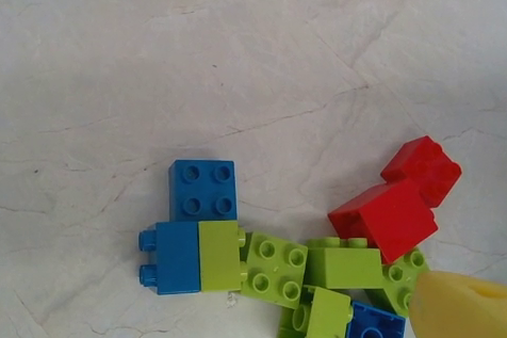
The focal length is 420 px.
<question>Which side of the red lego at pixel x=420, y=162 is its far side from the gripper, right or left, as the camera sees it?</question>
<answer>Right</answer>
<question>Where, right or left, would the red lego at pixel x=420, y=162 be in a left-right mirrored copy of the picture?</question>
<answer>Left</answer>
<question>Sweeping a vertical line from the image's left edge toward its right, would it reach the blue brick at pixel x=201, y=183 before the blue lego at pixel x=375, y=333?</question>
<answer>Yes</answer>
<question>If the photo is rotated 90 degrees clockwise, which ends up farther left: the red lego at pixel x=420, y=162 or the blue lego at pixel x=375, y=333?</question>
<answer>The blue lego</answer>
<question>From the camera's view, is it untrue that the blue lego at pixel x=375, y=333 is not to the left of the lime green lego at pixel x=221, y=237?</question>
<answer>No</answer>
